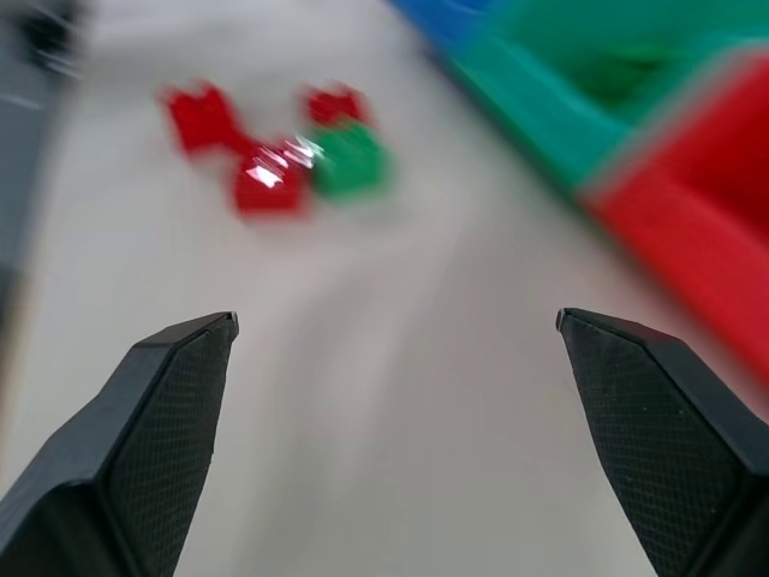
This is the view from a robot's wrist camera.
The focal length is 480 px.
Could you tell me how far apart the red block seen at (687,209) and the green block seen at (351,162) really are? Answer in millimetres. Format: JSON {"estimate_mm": 137}
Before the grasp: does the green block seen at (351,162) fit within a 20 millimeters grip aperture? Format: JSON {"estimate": false}
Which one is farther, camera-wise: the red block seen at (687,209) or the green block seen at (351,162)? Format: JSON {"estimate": "green block"}
